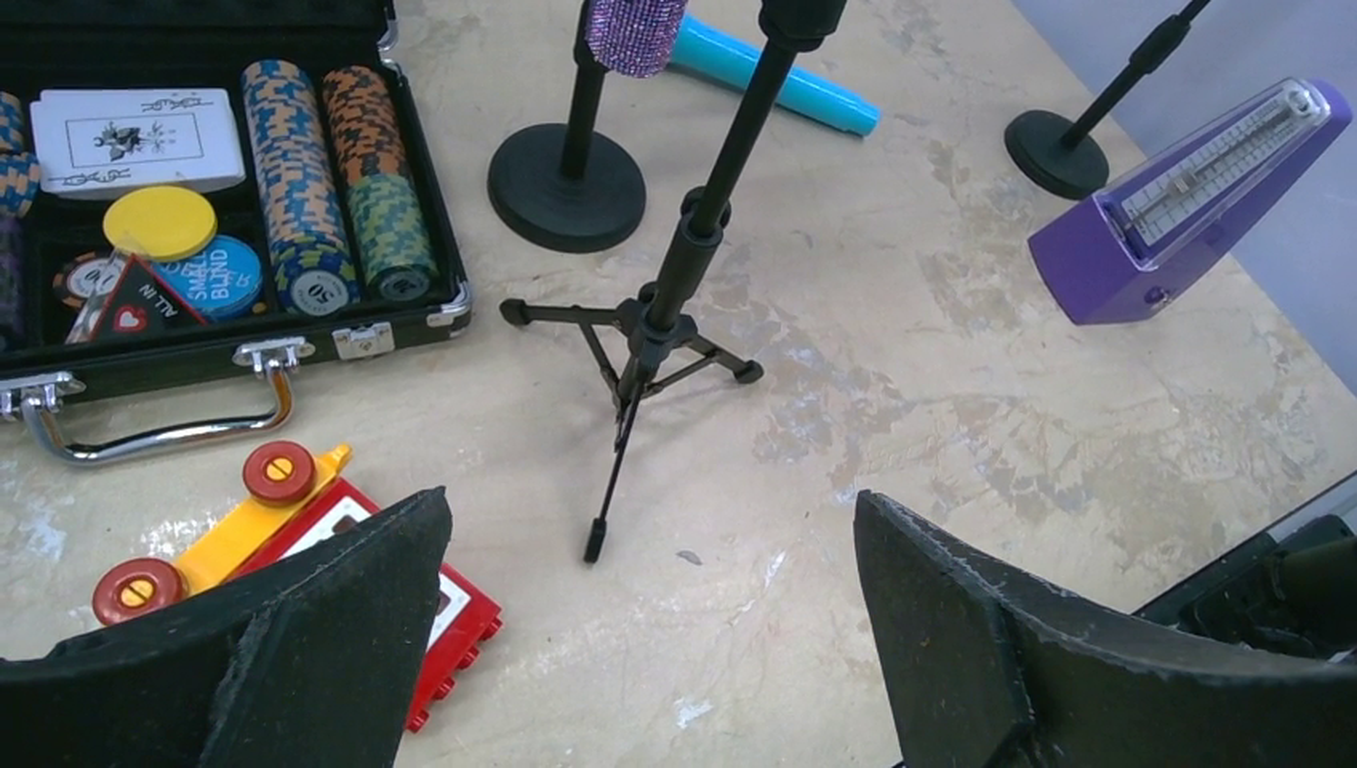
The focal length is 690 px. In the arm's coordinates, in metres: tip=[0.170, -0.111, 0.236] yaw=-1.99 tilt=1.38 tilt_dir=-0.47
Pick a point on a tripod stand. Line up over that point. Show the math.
Tripod stand: at (647, 335)
Where the gripper would land: (549, 666)
Offset right in the picture: about 0.024 m
Offset up in the picture: about 0.136 m
Picture right, in the arm's axes = (cos(yaw), sin(yaw)) = (cos(-1.99), sin(-1.99)) = (-0.407, -0.913)
Picture up, in the arm's axes = (-sin(yaw), cos(yaw)) = (0.913, -0.407)
Move = offset right * picture right + offset up * picture up = 0.024 * (-0.407, -0.913) + 0.136 * (0.913, -0.407) = (0.114, -0.077) m
New position = tip + move = (0.170, -0.111) + (0.114, -0.077) = (0.284, -0.188) m
Distance to move = sqrt(0.114^2 + (-0.077)^2) = 0.138 m
Lined up to begin with (within 0.02 m)? 0.138 >= 0.02, so no
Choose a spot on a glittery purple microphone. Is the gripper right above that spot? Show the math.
Glittery purple microphone: at (637, 52)
Where the gripper would land: (549, 666)
Offset right in the picture: about -0.004 m
Offset up in the picture: about 0.214 m
Picture right, in the arm's axes = (cos(yaw), sin(yaw)) = (cos(-1.99), sin(-1.99)) = (-0.407, -0.913)
Picture up, in the arm's axes = (-sin(yaw), cos(yaw)) = (0.913, -0.407)
Move = offset right * picture right + offset up * picture up = -0.004 * (-0.407, -0.913) + 0.214 * (0.913, -0.407) = (0.197, -0.083) m
New position = tip + move = (0.170, -0.111) + (0.197, -0.083) = (0.367, -0.194) m
Distance to move = sqrt(0.197^2 + (-0.083)^2) = 0.214 m
Lined up (within 0.02 m)? 0.214 >= 0.02, so no
